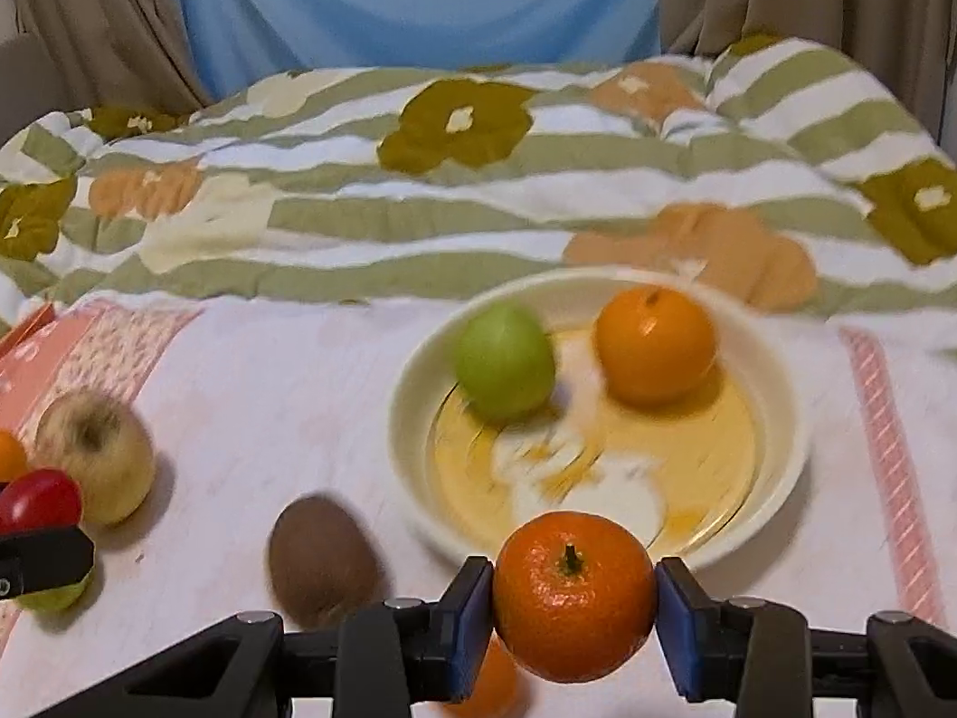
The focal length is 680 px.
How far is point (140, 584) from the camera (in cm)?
28.7
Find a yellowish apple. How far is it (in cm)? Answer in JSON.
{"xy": [95, 454], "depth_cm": 28.1}
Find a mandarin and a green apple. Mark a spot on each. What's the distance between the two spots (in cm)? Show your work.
Mandarin: at (575, 610), depth: about 12.1 cm
Green apple: at (505, 364), depth: about 31.3 cm
Gap in the image plane: about 6.8 cm
Depth gap = 31.3 - 12.1 = 19.2 cm
Distance = sqrt(gap in the image plane^2 + depth gap^2) = sqrt(6.8^2 + 19.2^2) = 20.4 cm
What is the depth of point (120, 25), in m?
1.13
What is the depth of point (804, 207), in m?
0.76
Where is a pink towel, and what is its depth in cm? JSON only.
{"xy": [270, 400], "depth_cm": 37.1}
